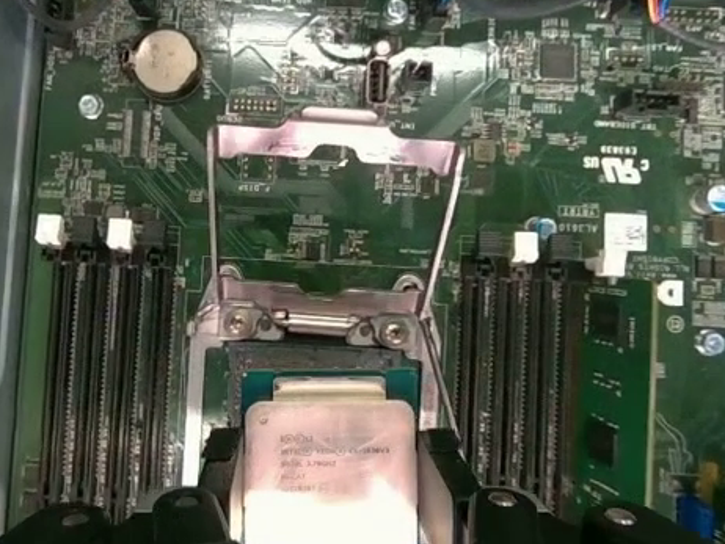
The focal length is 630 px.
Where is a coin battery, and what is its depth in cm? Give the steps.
Position in the image: (165, 63)
Opposite edges: (141, 33), (190, 94)
Size in the image = √((190 − 141)² + (94 − 33)²) = 78 px
Actual size ≈ 2.4 cm
Depth = focal length × actual size ÷ size in the image = 630 × 2.4 ÷ 78 = 19.4 cm
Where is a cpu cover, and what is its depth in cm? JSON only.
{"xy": [338, 140], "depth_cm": 14.7}
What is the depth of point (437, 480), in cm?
13.1
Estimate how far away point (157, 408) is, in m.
0.19
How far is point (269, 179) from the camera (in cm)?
19.4
